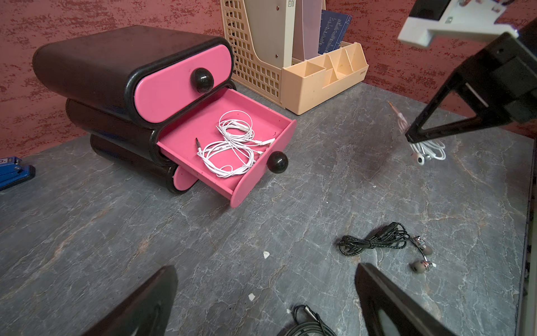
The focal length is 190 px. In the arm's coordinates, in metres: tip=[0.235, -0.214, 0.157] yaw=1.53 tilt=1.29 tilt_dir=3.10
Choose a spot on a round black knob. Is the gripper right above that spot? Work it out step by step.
Round black knob: at (202, 81)
Where the gripper would land: (266, 329)
Offset right in the picture ≈ -0.085 m
Offset up in the picture ≈ 0.217 m
Picture right, in the arm's axes = (cos(yaw), sin(yaw)) = (cos(1.53), sin(1.53)) = (0.041, 0.999)
Picture up, in the arm's axes = (-sin(yaw), cos(yaw)) = (-0.999, 0.041)
Move = offset right · picture right + offset up · picture up = -0.085 · (0.041, 0.999) + 0.217 · (-0.999, 0.041) = (-0.220, -0.076) m
Target = tip + move = (0.235, -0.214) + (-0.220, -0.076) = (0.015, -0.290) m
Length of the move = √((-0.220)² + (-0.076)²) = 0.233 m
Lined up (within 0.02 m)? 0.233 ≥ 0.02, so no
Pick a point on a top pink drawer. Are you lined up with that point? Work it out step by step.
Top pink drawer: at (165, 92)
Where the gripper would land: (266, 329)
Offset right in the picture ≈ -0.122 m
Offset up in the picture ≈ 0.186 m
Picture right, in the arm's axes = (cos(yaw), sin(yaw)) = (cos(1.53), sin(1.53)) = (0.041, 0.999)
Picture up, in the arm's axes = (-sin(yaw), cos(yaw)) = (-0.999, 0.041)
Move = offset right · picture right + offset up · picture up = -0.122 · (0.041, 0.999) + 0.186 · (-0.999, 0.041) = (-0.191, -0.114) m
Target = tip + move = (0.235, -0.214) + (-0.191, -0.114) = (0.044, -0.328) m
Length of the move = √((-0.191)² + (-0.114)²) = 0.222 m
Lined up (within 0.02 m)? 0.222 ≥ 0.02, so no
